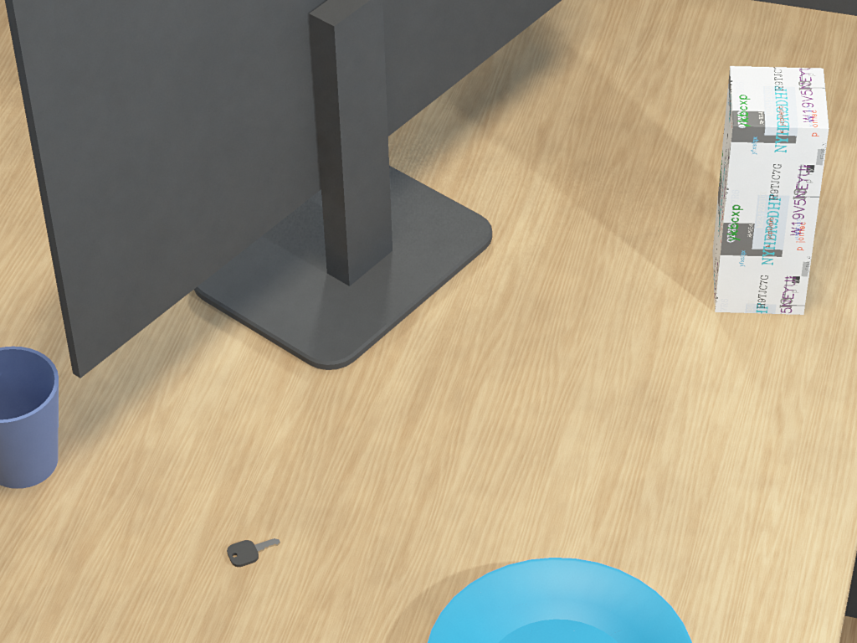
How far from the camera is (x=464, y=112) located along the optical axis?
2.100 meters

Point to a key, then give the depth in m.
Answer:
(248, 551), 1.742 m

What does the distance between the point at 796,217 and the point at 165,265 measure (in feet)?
1.624

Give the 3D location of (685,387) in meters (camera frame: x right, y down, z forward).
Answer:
(0.205, 0.052, 1.856)

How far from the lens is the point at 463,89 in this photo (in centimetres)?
212.3

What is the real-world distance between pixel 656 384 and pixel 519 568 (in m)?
0.235

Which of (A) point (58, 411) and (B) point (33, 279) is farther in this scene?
(B) point (33, 279)

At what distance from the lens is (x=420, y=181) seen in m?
2.036

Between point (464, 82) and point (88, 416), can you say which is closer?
point (88, 416)

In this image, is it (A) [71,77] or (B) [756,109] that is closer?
(A) [71,77]

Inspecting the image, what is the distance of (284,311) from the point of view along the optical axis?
1.911m

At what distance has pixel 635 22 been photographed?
2188 millimetres

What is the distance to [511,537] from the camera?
1.751m

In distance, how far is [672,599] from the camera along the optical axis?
1.706 m

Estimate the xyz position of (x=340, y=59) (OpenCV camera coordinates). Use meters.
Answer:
(-0.067, -0.198, 1.765)

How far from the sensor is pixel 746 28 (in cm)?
217.9

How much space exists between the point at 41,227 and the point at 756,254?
0.610m

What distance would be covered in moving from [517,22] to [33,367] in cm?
52.7
